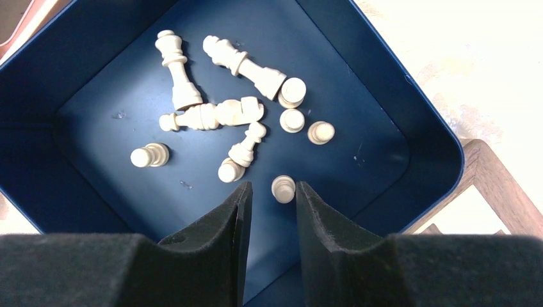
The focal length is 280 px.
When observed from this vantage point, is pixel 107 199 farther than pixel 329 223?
Yes

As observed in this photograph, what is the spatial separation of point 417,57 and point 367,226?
0.383ft

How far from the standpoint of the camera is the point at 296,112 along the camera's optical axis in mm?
160

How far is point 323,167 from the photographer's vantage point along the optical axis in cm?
18.7

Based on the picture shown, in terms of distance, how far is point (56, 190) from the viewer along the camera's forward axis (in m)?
0.158

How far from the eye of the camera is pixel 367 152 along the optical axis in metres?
0.187

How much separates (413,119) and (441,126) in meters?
0.024

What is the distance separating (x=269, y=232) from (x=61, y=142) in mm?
153

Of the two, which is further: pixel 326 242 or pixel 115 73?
pixel 115 73

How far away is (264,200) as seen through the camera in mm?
189

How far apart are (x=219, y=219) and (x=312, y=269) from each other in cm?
3.3

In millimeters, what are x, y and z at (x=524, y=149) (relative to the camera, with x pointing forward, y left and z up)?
(191, -172, 6)

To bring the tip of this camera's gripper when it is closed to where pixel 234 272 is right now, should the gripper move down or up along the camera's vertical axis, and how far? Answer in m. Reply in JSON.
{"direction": "down", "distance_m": 0.020}

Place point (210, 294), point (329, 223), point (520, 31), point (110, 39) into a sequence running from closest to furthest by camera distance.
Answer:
point (210, 294), point (329, 223), point (110, 39), point (520, 31)

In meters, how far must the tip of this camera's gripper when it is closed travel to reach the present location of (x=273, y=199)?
0.041

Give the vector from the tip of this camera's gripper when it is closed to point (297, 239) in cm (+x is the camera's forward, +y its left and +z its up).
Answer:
(4.2, -1.6, -4.1)

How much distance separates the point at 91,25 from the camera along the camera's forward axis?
0.469 ft

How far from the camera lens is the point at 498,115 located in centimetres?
18.9

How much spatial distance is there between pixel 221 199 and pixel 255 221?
2.8cm

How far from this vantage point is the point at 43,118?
174 mm

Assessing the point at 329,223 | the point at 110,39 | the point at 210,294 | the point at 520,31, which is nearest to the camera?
the point at 210,294

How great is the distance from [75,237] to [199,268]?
0.072ft

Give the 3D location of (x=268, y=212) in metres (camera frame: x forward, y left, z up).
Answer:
(0.190, 0.006, -0.037)

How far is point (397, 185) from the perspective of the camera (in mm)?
182

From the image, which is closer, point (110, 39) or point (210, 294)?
point (210, 294)

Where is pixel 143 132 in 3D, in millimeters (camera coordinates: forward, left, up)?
(185, 89, 17)

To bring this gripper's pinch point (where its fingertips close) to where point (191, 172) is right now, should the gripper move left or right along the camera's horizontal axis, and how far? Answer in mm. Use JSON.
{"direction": "left", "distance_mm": 56}
